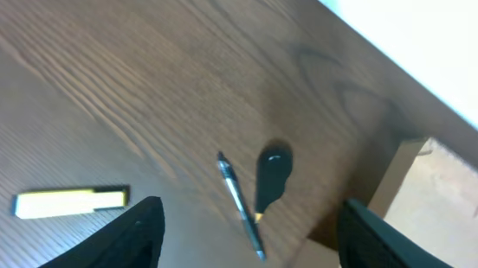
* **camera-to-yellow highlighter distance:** 30.6 cm
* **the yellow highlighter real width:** 2.7 cm
